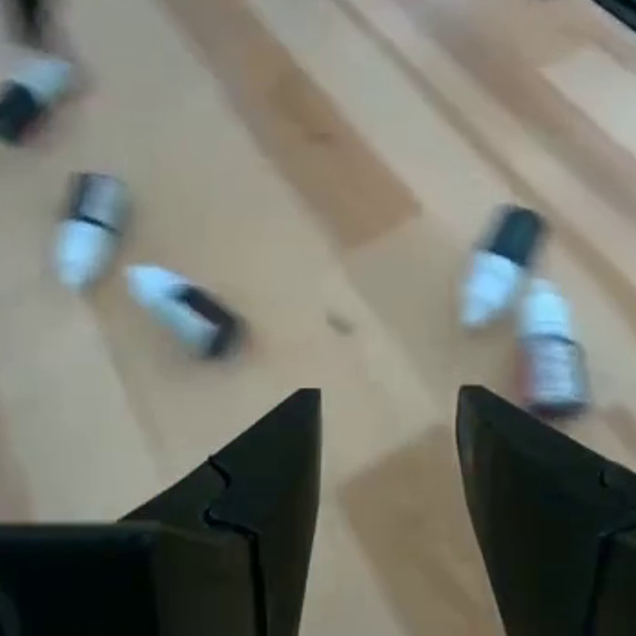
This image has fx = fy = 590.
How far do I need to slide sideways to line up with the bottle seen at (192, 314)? left 6.1 centimeters
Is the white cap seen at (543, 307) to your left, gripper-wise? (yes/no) no
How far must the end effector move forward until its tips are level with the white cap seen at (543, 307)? around 9.0 centimeters
